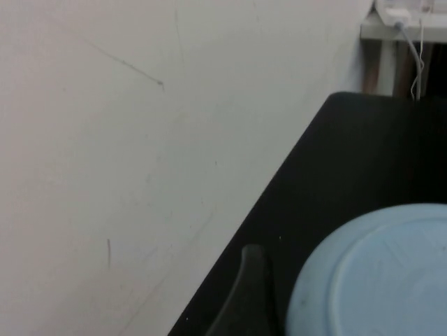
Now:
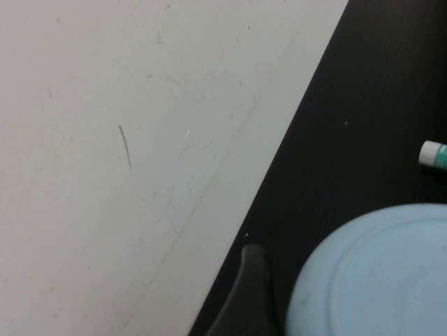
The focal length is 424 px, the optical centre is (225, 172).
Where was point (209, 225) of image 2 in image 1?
[158, 311]
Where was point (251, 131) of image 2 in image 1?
[207, 235]
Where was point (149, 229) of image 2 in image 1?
[111, 313]
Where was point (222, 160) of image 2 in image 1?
[179, 259]
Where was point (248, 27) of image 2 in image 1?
[219, 160]
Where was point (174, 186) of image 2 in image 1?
[138, 280]
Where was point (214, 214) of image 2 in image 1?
[165, 302]
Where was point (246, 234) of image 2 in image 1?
[188, 320]
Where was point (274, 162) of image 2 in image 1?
[223, 259]
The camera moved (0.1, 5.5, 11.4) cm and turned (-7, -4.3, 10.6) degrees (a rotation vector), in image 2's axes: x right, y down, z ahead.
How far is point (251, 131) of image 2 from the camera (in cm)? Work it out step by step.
Match in image 1: (207, 235)
Lens distortion: small
Without the rotation = (207, 235) rotated by (7, 4.3, -10.6) degrees = (246, 182)
Shift in y = 182 − 131 = 51 px
Pixels from centre = 182 − 172 = 10 px
Depth = (focal length × move down − pixels from centre × move ahead) / shift = (424 × 5.5 − 10 × 11.4) / 51 = (2332 − 114) / 51 = 2218 / 51 = 43.5 cm
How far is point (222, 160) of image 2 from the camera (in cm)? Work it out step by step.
Match in image 1: (179, 259)
Lens distortion: small
Without the rotation = (179, 259) rotated by (7, 4.3, -10.6) degrees = (223, 210)
Shift in y = 210 − 160 = 50 px
Pixels from centre = 210 − 172 = 38 px
Depth = (focal length × move down − pixels from centre × move ahead) / shift = (424 × 5.5 − 38 × 11.4) / 50 = (2332 − 433.2) / 50 = 1898.8 / 50 = 38.0 cm
